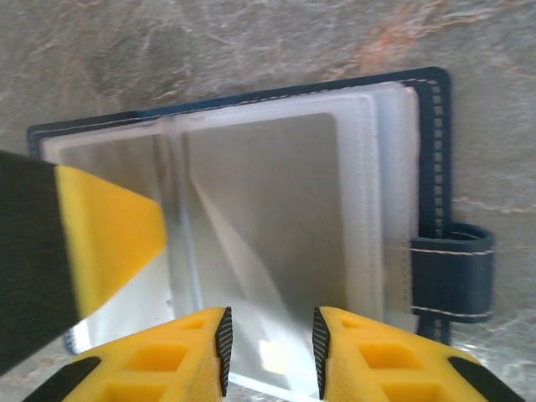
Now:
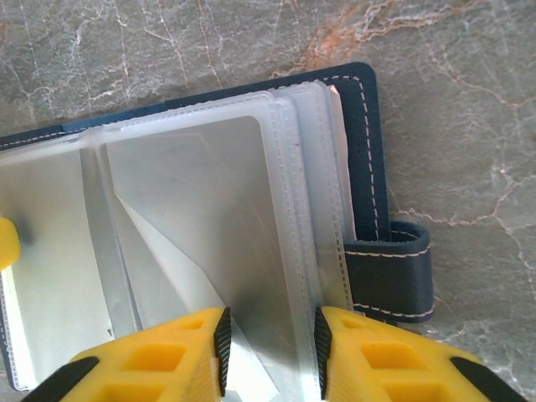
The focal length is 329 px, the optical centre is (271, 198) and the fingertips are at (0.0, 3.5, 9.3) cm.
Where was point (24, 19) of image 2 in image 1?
[98, 29]
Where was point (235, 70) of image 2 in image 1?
[292, 68]
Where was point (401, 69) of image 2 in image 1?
[454, 62]
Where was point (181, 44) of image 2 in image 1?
[241, 46]
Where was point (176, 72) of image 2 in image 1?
[235, 72]
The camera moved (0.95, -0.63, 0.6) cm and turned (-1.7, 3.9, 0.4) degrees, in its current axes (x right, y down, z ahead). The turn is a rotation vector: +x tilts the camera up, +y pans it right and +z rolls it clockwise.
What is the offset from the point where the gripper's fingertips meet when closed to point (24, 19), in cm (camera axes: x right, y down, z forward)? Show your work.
Same point in image 1: (98, 29)
Lens distortion: small
Corrected for the turn = (98, 29) rotated by (1.7, -3.9, -0.4) degrees = (64, 11)
Parallax in x = 64 - 24 = 40 px
Pixels from centre = 64 - 271 = -207 px
Depth = (focal length * move right - pixels from centre * move ahead) / parallax = (329 * 0.95 - (-207) * 0.6) / 40 = (312.55 - (-124.2)) / 40 = 436.75 / 40 = 10.9 cm
Right of the camera = (x - centre x) * depth / focal length = (24 - 271) * 10.9 / 329 = -8.2 cm
Down from the camera = (y - centre y) * depth / focal length = (19 - 198) * 10.9 / 329 = -5.9 cm
Offset = (right, down, depth) - fingertips = (-8.2, -5.9, 10.9) - (0.0, 3.5, 9.3) = (-8.2, -9.4, 1.6) cm
Between the fingers? no
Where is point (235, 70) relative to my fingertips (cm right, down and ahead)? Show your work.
Same point in image 1: (292, 68)
Lens distortion: small
Corrected for the turn = (292, 68) rotated by (1.7, -3.9, -0.4) degrees = (269, 57)
Parallax in x = 269 - 235 = 34 px
Pixels from centre = 269 - 271 = -2 px
Depth = (focal length * move right - pixels from centre * move ahead) / parallax = (329 * 0.95 - (-2) * 0.6) / 34 = (312.55 - (-1.2)) / 34 = 313.75 / 34 = 9.2 cm
Right of the camera = (x - centre x) * depth / focal length = (235 - 271) * 9.2 / 329 = -1.0 cm
Down from the camera = (y - centre y) * depth / focal length = (70 - 198) * 9.2 / 329 = -3.6 cm
Offset = (right, down, depth) - fingertips = (-1.0, -3.6, 9.2) - (0.0, 3.5, 9.3) = (-1.0, -7.1, -0.1) cm
Between the fingers? no
